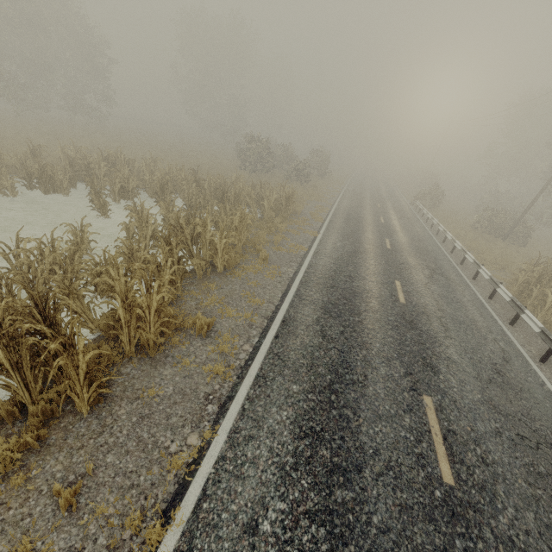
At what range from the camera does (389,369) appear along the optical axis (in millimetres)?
6406

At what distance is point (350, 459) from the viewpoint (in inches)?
174

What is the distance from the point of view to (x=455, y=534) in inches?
149

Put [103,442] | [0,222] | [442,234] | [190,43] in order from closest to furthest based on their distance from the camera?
[103,442] < [0,222] < [442,234] < [190,43]

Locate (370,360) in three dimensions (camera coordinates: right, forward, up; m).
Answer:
(2.24, 6.55, -2.02)

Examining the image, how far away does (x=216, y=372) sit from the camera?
5602 mm

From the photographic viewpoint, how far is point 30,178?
12812 millimetres

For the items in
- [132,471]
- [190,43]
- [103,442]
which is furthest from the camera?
[190,43]

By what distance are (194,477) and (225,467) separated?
0.44m

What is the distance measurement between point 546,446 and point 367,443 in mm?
3867

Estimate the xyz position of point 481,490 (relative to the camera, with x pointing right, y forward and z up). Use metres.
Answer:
(3.26, 4.38, -3.40)

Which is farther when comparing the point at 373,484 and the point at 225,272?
the point at 225,272

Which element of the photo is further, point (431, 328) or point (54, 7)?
point (54, 7)

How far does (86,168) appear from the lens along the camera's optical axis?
14469 millimetres

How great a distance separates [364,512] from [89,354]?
174 inches

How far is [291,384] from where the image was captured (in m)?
5.57

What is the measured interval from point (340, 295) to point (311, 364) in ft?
11.6

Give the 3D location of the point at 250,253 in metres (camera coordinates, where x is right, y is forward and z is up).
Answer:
(-1.03, 11.14, 0.92)

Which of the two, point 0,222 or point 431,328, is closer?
point 431,328

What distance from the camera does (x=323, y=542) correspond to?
136 inches

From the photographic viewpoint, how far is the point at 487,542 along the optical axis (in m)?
3.77

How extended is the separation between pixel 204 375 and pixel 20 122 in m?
34.8
